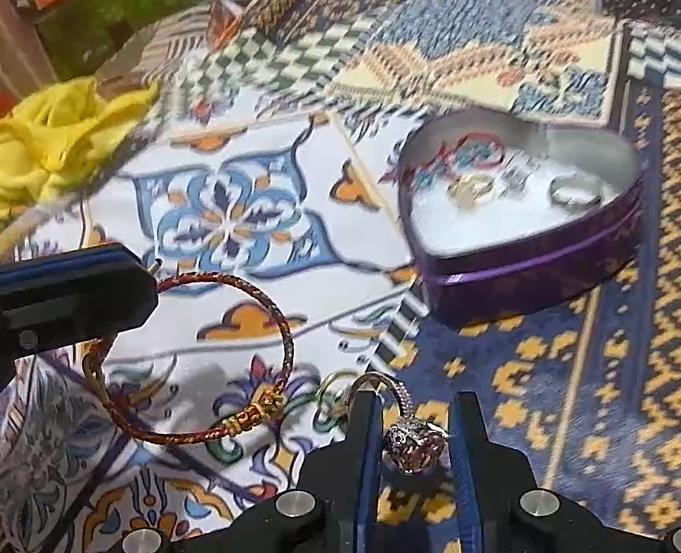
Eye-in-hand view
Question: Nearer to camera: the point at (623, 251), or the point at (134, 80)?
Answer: Should be the point at (623, 251).

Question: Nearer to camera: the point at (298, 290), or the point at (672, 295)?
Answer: Should be the point at (672, 295).

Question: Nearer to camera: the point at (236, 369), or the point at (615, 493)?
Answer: Should be the point at (615, 493).

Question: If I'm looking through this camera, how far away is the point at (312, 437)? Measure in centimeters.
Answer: I'd say 16.0 cm.

